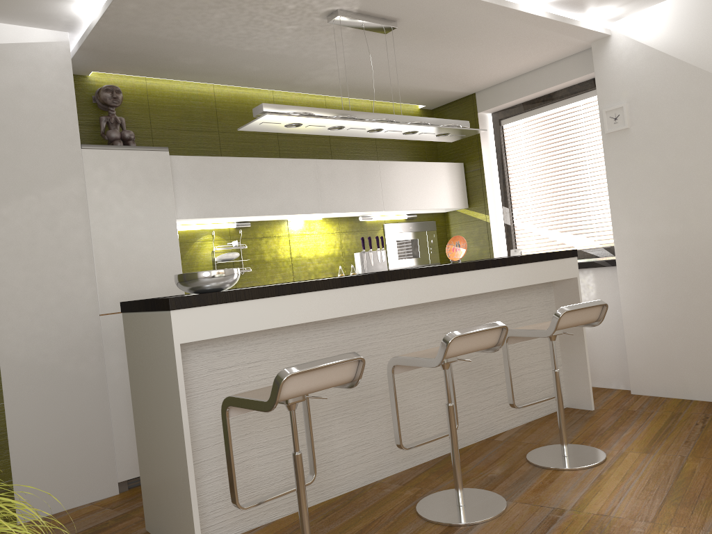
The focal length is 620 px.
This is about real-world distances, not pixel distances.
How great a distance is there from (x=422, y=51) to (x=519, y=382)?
243cm

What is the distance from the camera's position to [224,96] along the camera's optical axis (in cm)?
477

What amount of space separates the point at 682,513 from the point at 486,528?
0.81 metres

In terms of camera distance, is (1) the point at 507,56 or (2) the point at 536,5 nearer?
(2) the point at 536,5

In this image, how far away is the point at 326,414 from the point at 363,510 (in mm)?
502

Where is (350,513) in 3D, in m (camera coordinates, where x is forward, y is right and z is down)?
(2.97, -0.03, 1.19)

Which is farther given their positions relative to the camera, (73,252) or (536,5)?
(536,5)

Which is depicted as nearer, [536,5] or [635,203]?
[536,5]

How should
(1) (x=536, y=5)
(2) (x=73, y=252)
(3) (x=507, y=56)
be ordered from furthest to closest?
(3) (x=507, y=56) > (1) (x=536, y=5) > (2) (x=73, y=252)

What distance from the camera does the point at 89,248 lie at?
11.9 feet

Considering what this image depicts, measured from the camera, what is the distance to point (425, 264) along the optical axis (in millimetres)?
5923

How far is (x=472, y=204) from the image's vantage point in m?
5.85

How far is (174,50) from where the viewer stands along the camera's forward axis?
3892mm

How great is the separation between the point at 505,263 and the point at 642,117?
1619mm

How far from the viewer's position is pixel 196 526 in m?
2.54

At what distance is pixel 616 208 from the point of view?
4.61m

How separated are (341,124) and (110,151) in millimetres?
1445

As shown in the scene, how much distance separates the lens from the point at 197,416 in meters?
2.79

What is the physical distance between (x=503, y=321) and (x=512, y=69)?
225cm

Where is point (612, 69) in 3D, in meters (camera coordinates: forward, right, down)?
(4.55, 1.89, -1.45)

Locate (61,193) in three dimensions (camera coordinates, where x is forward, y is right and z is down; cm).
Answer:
(357, -171, -42)

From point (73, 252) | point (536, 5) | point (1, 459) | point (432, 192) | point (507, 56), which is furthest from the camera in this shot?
point (432, 192)

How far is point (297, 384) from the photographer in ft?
7.12
